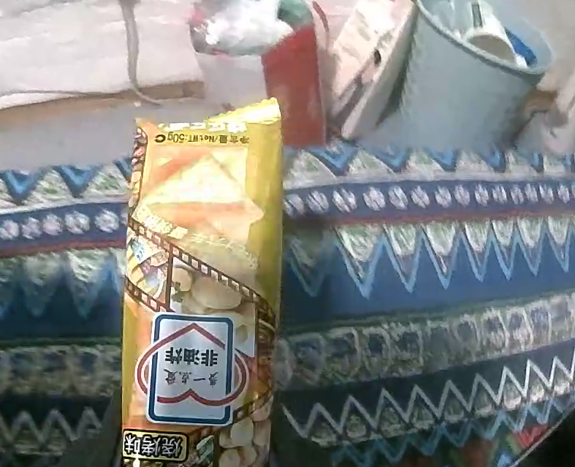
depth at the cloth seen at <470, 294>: 23.9 centimeters
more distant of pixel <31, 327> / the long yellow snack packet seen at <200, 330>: Pixel <31, 327>
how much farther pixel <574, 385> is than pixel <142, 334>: 12.3 centimeters
